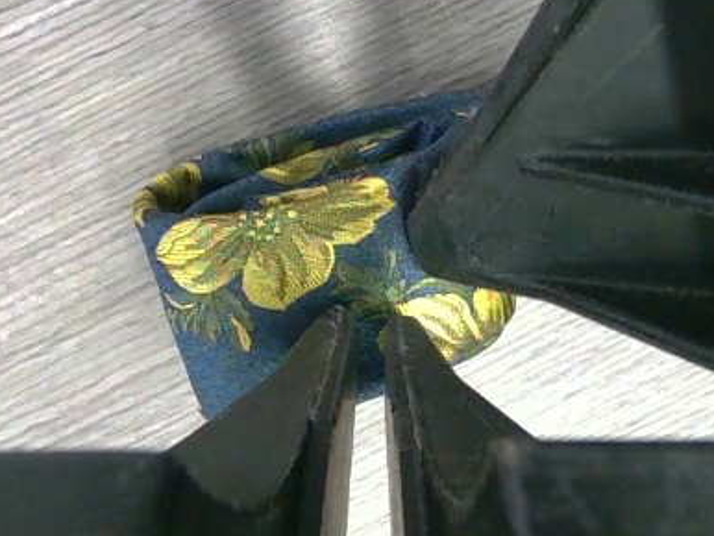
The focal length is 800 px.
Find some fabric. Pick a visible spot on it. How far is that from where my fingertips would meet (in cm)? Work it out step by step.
Where the fingertips would meet: at (365, 328), depth ≈ 14.9 cm
Fabric: at (272, 219), depth ≈ 13.6 cm
Forward = object depth − fingertip depth = 13.6 − 14.9 = -1.3 cm
Right of the fingertips ≈ -1.6 cm
Down from the fingertips ≈ -2.0 cm
Distance = √(forward² + right² + down²) = √((-1.3)² + (-1.6)² + (-2.0)²) = 2.9 cm
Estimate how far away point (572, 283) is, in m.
0.121
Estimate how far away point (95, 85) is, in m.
0.163
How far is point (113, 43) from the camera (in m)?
0.162
